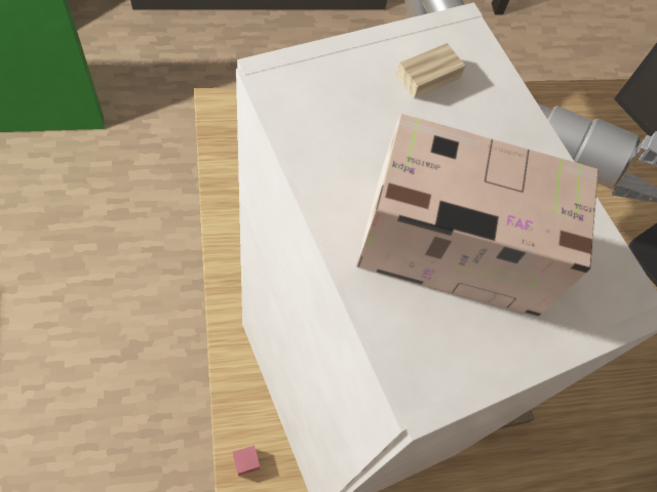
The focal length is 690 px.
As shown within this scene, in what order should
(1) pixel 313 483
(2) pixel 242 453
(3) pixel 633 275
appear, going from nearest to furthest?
(3) pixel 633 275 < (1) pixel 313 483 < (2) pixel 242 453

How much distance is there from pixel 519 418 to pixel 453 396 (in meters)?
0.592

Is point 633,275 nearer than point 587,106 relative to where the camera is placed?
Yes

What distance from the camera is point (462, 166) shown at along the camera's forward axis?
1.273 ft

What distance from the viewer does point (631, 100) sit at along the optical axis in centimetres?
105.4

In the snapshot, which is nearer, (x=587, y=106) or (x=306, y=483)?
(x=306, y=483)

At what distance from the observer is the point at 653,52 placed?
38.58 inches

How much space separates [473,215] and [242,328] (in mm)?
660

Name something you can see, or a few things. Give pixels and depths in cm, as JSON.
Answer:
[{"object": "box", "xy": [479, 217], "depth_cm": 37.5}, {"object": "block", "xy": [245, 460], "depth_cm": 88.8}]

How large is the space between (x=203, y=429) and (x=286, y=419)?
2.739 ft

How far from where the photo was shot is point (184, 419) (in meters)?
1.647

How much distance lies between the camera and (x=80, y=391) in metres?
1.653

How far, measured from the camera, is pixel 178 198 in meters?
1.898

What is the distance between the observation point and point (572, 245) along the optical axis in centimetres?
37.3

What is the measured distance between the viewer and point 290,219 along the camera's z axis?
491 millimetres

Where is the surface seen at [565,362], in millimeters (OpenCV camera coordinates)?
(148, 73, 425)

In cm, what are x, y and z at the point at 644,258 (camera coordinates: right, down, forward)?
(51.1, 2.1, 109.6)

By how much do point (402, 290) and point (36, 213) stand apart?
161.8cm
